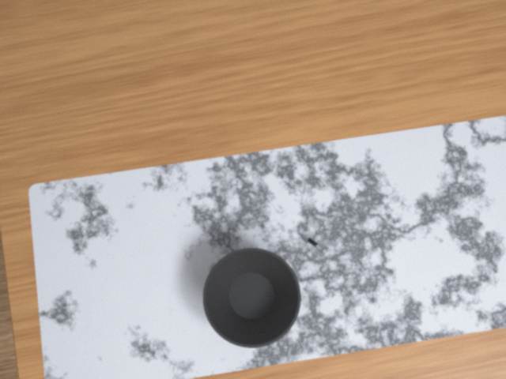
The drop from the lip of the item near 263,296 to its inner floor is 0.04 m.
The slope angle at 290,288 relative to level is 59 deg.
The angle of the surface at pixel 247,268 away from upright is 32 deg.
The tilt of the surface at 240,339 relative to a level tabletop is 59 deg.
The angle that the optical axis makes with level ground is 81 deg.
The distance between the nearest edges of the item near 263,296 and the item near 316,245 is 0.05 m.
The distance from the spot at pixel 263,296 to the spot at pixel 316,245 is 0.08 m.
